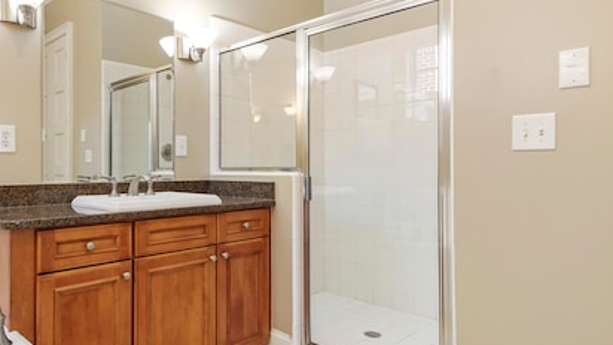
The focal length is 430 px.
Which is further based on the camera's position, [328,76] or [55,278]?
[328,76]

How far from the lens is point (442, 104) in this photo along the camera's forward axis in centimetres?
188

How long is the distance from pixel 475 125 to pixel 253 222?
3.75 feet

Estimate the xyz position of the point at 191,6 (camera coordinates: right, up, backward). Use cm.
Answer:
(-71, 101, -249)

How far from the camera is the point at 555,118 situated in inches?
61.3

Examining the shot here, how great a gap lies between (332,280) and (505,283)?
123 centimetres

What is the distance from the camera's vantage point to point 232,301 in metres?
2.13

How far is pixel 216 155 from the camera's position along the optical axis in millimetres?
2680

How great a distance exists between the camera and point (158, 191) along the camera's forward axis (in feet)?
7.77

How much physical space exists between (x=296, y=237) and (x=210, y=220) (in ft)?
1.73

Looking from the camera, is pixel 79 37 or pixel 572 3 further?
pixel 79 37

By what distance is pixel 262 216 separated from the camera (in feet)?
7.61

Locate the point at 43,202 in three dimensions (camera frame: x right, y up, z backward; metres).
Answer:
(-1.20, -0.14, -1.82)

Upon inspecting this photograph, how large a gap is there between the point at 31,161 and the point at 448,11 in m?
1.91

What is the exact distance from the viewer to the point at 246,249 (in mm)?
2208

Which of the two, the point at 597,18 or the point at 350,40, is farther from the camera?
the point at 350,40

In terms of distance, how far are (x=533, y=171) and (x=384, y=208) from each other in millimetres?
1347

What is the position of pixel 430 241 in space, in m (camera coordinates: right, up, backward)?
(0.66, -0.37, -2.52)

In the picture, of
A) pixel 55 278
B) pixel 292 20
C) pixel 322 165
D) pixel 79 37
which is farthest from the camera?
pixel 292 20

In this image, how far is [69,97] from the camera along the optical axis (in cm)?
190

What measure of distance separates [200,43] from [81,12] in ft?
2.38

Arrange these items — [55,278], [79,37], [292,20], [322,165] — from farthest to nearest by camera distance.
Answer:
[292,20]
[322,165]
[79,37]
[55,278]

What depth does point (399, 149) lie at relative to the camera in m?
2.78
